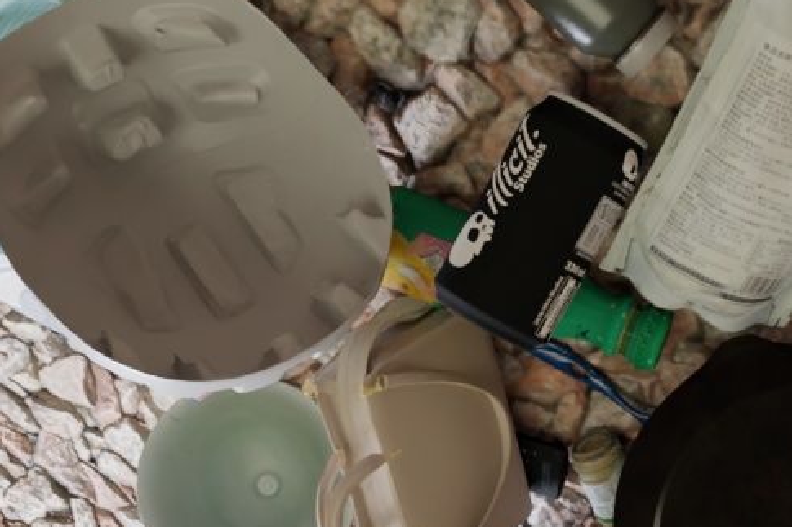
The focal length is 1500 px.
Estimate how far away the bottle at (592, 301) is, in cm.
99.8
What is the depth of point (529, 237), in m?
0.88
